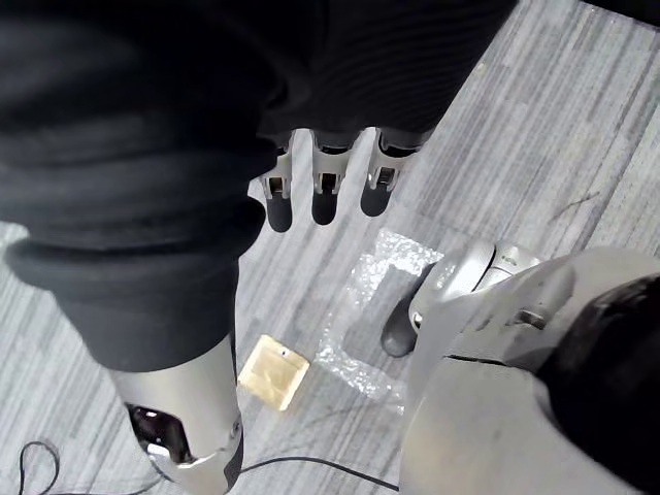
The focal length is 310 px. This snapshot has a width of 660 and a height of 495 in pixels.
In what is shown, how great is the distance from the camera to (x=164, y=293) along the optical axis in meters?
0.055

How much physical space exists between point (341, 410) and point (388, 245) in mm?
309

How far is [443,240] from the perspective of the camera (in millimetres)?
579

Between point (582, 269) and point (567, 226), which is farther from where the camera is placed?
point (567, 226)

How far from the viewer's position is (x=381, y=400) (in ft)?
1.776

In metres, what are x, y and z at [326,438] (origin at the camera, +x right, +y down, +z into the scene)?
(0.010, 0.316, 0.553)

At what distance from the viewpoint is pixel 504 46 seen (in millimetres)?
596

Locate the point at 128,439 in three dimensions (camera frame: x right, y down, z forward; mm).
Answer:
(-383, 358, 621)

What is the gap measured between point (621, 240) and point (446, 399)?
2.020ft

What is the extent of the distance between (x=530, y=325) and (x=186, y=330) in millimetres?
136

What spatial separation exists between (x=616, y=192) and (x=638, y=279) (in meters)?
0.601

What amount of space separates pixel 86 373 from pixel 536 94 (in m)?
1.050

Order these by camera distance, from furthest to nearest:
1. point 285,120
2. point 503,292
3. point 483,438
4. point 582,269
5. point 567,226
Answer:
point 567,226 > point 503,292 > point 582,269 > point 483,438 > point 285,120

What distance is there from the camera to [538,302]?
0.452ft

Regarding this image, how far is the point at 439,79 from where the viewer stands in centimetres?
6.6

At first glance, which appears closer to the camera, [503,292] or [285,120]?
[285,120]

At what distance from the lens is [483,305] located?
0.192m

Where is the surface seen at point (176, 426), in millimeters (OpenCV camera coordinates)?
(-34, 39, 73)

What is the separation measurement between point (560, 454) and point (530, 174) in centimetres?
61.6

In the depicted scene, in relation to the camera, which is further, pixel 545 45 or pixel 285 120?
pixel 545 45

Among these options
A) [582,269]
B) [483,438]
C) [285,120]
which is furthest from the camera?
[582,269]

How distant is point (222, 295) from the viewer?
68 millimetres

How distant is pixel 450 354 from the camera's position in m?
0.170
